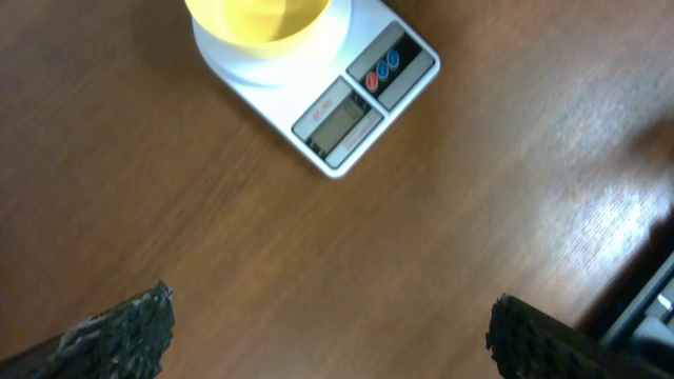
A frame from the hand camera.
Along the gripper's pointing direction, the scale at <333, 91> lies ahead of the fingertips by 10 in.
The TCP reaches the blue TARE button at <392, 57> after a tool-frame translation of 2 in to the right, 2 in up and 10 in forward.
The forward offset of the red button at <371, 80> from the gripper's fingertips along the gripper's axis is 10 in.
The gripper-frame vertical offset from the gripper line to the red button at <371, 80> comes out to 1 in up.
